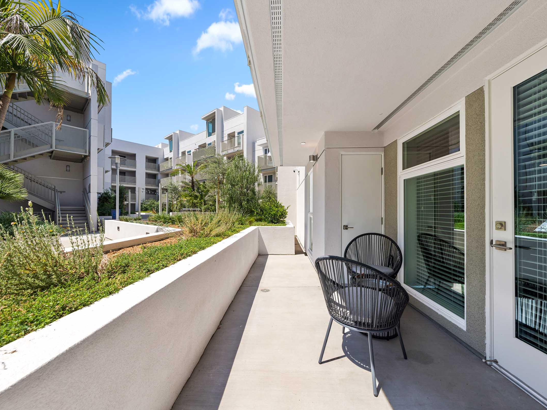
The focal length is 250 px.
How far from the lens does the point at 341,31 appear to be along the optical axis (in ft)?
6.78

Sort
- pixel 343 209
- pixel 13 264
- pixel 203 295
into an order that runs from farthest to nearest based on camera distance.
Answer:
pixel 343 209 > pixel 203 295 > pixel 13 264

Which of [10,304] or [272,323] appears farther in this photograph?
[272,323]

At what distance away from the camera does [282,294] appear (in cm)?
394

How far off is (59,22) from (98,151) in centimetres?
980

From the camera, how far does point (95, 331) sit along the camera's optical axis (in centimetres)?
106

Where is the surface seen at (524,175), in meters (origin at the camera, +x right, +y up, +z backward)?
(1.97, 0.23, -1.98)

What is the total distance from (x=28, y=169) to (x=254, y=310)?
14062 millimetres

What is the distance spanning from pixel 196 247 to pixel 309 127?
2.78 m

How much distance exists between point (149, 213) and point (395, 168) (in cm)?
1575

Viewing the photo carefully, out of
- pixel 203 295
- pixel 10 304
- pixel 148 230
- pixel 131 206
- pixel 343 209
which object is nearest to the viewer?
pixel 10 304

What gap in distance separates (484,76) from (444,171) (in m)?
0.99

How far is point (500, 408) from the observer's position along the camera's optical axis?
1.73 meters

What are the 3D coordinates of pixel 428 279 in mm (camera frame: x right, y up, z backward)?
(1947, -942, -3175)

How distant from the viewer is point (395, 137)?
3952mm

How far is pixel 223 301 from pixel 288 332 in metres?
0.90

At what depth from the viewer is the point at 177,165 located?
1620 cm

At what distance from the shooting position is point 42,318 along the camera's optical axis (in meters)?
1.20

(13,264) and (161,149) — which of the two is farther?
(161,149)

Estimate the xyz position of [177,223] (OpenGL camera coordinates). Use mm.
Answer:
(-3119, -598, -8077)

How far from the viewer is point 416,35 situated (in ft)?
6.90

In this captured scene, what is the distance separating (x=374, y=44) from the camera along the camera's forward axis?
7.25 ft

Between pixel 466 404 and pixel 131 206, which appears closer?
pixel 466 404
